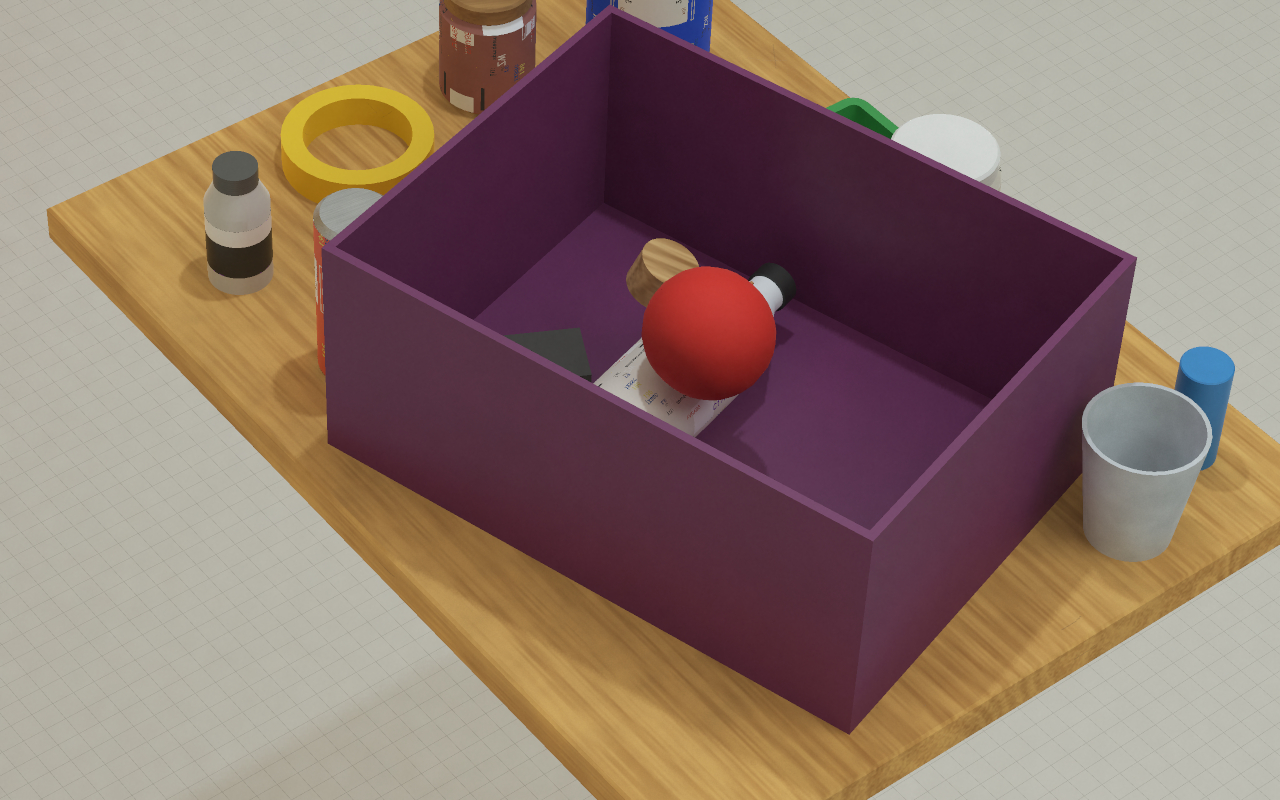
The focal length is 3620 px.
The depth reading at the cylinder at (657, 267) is 2.31 metres.
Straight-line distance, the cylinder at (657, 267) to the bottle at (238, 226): 0.28 metres.
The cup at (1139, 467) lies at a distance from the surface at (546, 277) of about 0.42 metres.
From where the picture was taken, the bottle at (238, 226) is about 2.38 metres away.
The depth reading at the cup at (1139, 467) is 2.30 metres.
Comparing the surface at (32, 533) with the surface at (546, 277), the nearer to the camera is the surface at (546, 277).
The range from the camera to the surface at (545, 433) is 2.18 metres.
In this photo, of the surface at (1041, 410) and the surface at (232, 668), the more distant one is the surface at (232, 668).
